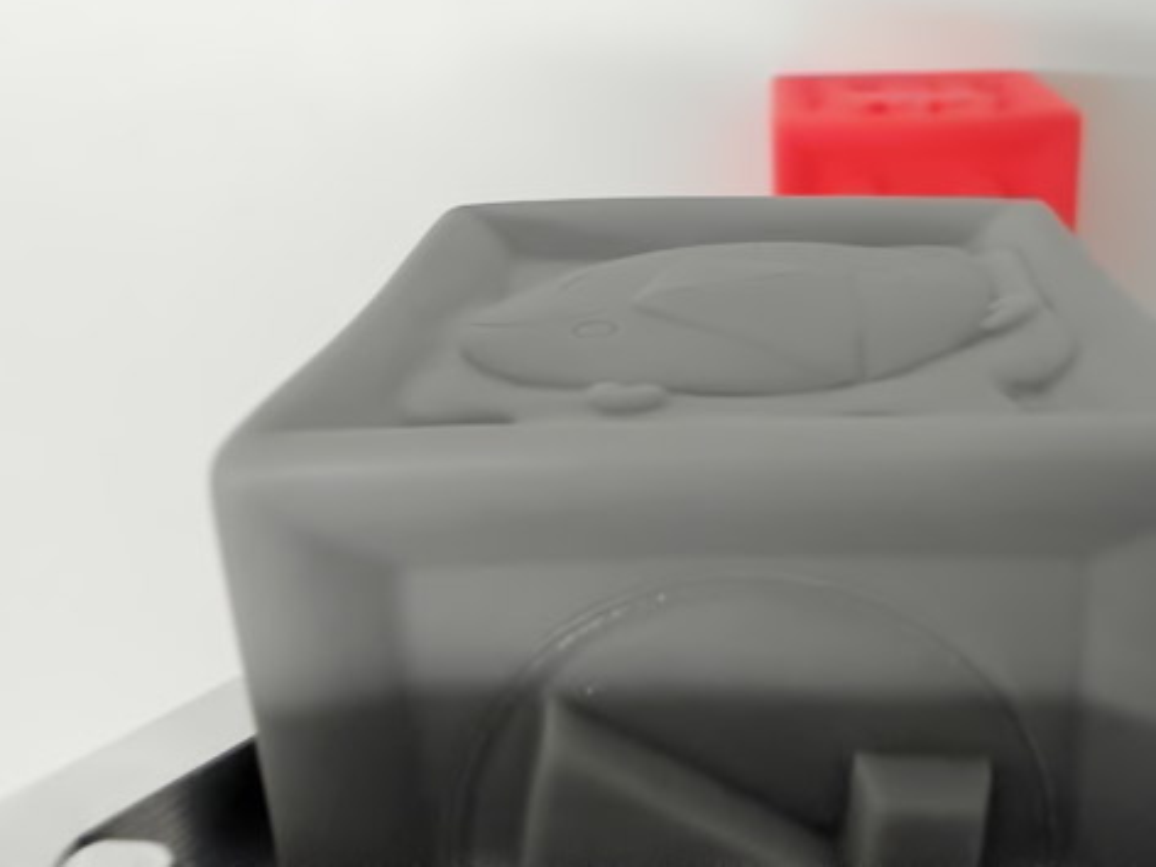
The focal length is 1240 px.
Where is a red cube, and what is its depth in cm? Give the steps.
Position in the image: (985, 133)
Edge pixels: (775, 117), (1079, 153)
Size in the image = √((1079 − 775)² + (153 − 117)²) = 306 px
Actual size ≈ 5.4 cm
Distance = focal length × actual size / size in the image = 1240 × 5.4 / 306 = 21.9 cm
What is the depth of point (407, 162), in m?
0.271
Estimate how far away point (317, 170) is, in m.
0.272
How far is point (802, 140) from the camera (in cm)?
21.7
